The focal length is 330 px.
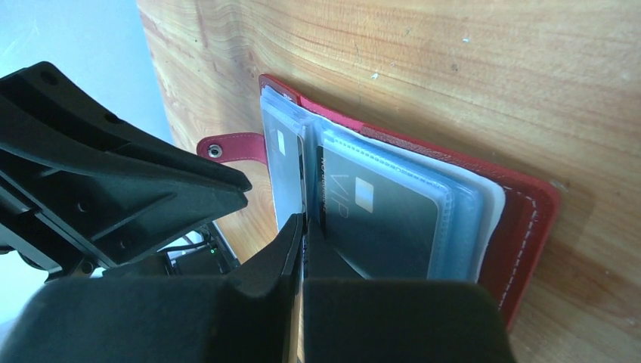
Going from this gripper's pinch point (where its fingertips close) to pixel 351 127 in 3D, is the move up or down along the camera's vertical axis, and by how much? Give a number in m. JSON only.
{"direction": "up", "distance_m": 0.038}

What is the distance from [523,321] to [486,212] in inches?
1.46

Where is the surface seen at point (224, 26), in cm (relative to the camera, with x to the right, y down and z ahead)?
(-6.1, -10.2, 21.4)

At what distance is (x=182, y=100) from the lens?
0.417m

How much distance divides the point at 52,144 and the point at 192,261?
0.337m

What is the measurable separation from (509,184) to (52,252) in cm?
20.3

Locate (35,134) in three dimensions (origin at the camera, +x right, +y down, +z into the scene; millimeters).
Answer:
(-124, -20, 142)

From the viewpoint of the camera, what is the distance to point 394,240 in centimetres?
10.6

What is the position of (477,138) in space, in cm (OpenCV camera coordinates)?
(4.3, -1.1, 8.7)

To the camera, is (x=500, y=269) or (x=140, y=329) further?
(x=500, y=269)

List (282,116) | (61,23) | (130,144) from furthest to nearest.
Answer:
(61,23)
(130,144)
(282,116)

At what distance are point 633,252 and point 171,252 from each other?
1.637 ft

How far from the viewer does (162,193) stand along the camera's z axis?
0.167 metres

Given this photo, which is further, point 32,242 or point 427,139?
point 32,242

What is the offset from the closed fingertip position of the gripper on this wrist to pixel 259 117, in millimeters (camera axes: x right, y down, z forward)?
(-32, -60, 62)

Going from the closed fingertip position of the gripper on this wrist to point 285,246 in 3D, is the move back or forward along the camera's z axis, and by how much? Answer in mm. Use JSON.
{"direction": "back", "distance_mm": 47}

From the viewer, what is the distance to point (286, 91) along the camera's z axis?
0.155 metres

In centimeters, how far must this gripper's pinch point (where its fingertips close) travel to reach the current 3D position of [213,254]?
36.0

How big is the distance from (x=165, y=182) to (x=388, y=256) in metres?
0.116

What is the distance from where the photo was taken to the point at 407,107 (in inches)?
4.11

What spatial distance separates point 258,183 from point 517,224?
20.3cm

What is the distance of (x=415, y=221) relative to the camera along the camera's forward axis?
0.096 m

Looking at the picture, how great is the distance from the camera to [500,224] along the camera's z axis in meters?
0.083

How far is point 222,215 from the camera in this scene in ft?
0.592

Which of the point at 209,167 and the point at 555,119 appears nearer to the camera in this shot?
the point at 555,119

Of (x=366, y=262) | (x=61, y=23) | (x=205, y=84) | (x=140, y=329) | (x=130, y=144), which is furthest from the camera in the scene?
(x=61, y=23)

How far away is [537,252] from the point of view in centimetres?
7.9
